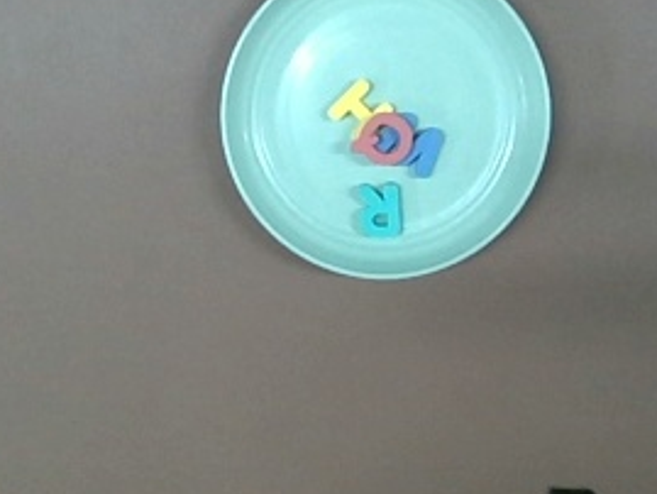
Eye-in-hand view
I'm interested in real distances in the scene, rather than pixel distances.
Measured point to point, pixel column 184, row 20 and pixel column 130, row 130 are 7.8 cm apart.
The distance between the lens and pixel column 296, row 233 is 59.2 cm.
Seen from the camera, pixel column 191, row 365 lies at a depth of 63.0 cm.
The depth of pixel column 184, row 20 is 58.5 cm.
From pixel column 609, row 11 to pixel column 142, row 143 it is 30.5 cm.
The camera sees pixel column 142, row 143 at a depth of 60.1 cm.
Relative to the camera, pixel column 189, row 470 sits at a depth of 64.4 cm.
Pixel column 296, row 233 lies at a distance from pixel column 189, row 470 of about 18.1 cm.
